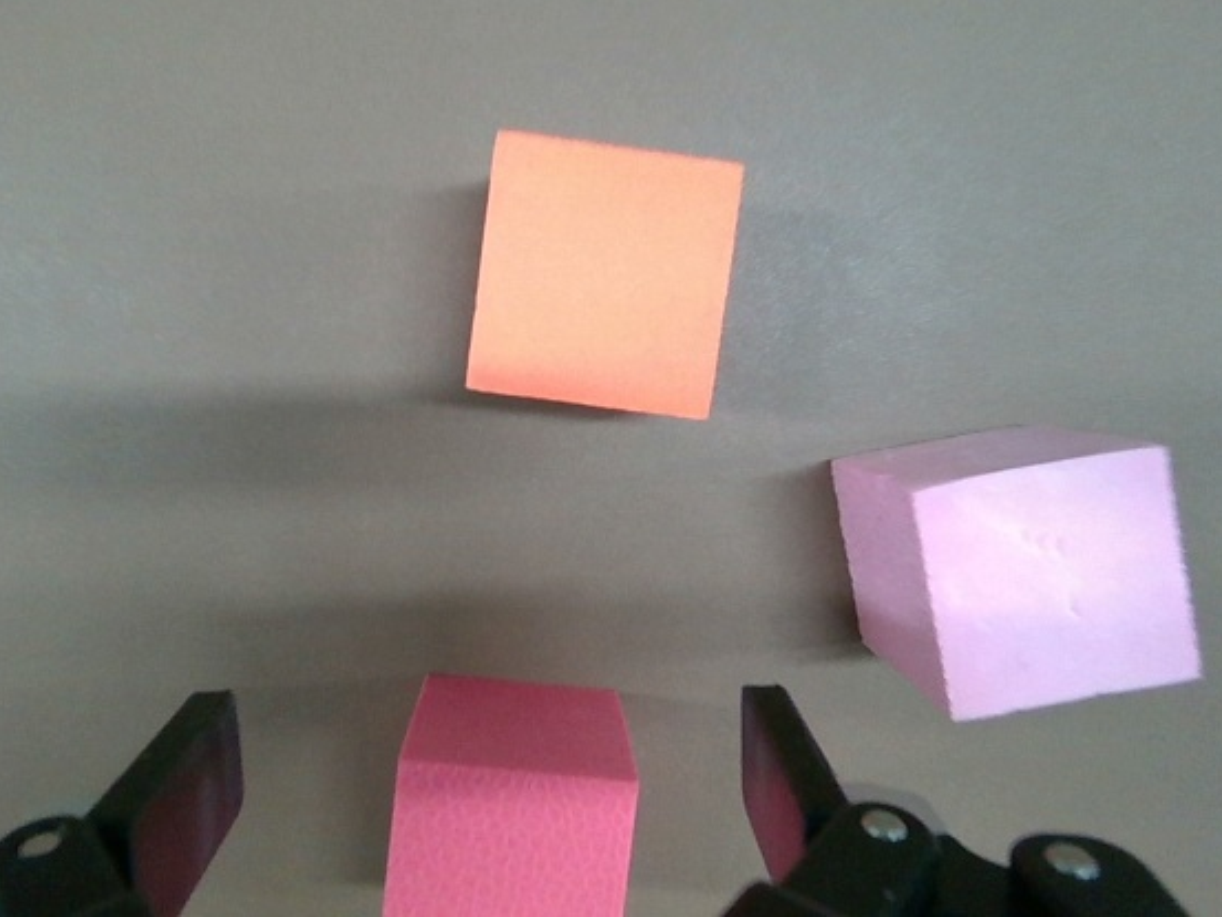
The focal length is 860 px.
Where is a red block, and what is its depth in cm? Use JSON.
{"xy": [513, 818], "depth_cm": 20.7}
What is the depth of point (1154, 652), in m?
0.201
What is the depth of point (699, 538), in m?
0.262
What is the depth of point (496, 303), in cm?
19.6
